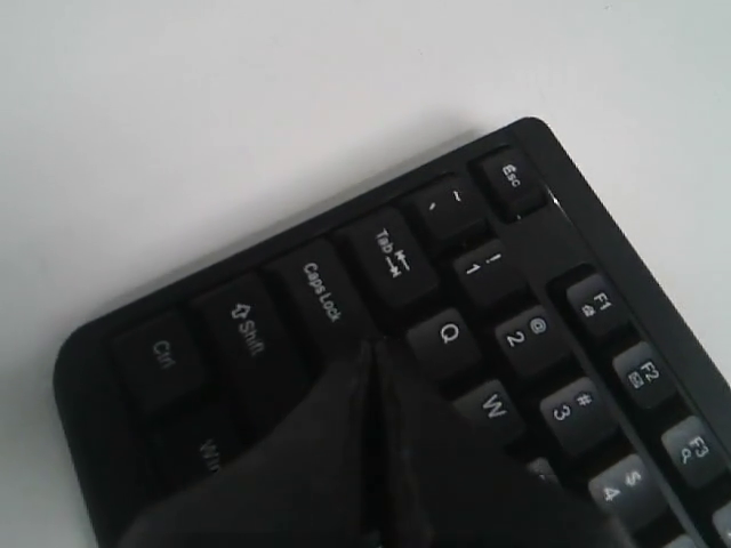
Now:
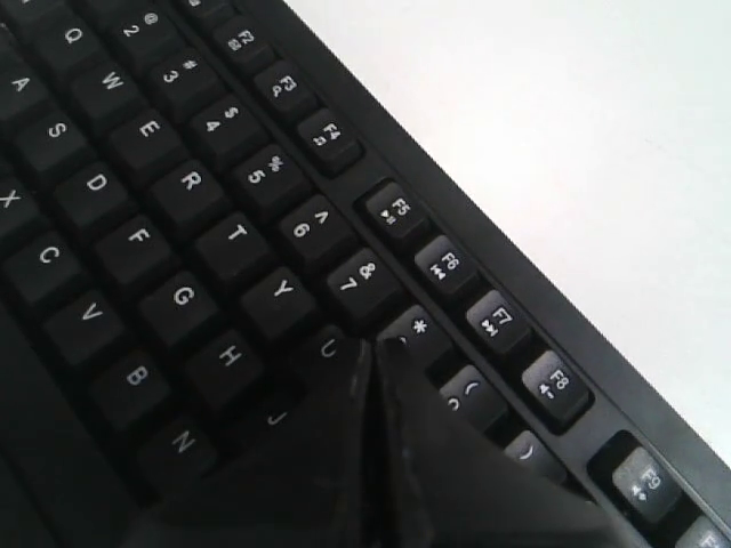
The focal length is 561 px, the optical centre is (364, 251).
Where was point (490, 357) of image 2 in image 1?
moved
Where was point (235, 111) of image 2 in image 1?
[639, 478]
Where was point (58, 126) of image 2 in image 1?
hidden
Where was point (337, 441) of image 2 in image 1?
on the gripper
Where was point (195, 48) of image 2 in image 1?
[588, 374]
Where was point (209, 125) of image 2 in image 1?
[608, 493]
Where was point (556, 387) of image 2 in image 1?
moved
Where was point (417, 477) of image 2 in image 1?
on the gripper
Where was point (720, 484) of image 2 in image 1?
out of view
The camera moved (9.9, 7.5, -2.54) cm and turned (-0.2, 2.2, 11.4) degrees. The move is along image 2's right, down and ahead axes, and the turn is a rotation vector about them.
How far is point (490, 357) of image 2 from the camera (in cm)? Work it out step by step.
Same point in image 1: it moved, so can't triangulate
Depth by eye: about 13.6 cm
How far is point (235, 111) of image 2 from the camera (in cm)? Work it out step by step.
Same point in image 1: (639, 478)
Lens distortion: small
Without the rotation = (639, 478) rotated by (0.2, -2.2, -11.4) degrees = (651, 416)
Disparity in x = 651 - 235 = 416 px
Pixels from centre = 651 - 364 = 287 px
Depth = (focal length * move right - pixels from centre * move ahead) / disparity = (561 * 9.9 - 287 * (-2.54)) / 416 = (5553.9 - (-728.98)) / 416 = 6282.88 / 416 = 15.1 cm
